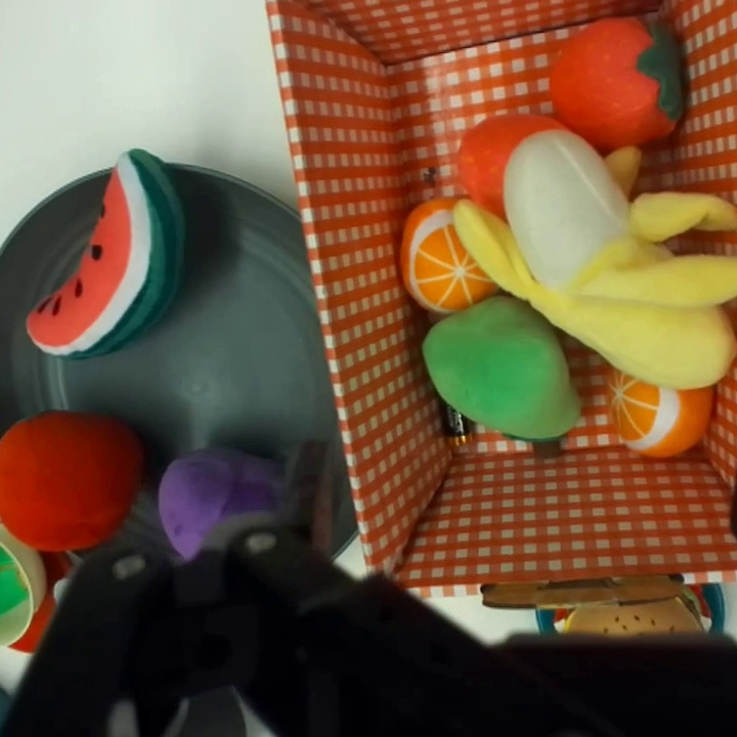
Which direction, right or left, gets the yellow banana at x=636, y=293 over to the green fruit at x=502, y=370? Left.
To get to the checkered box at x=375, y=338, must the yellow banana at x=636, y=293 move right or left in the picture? Left.
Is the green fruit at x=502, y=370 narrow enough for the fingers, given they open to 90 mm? Yes.
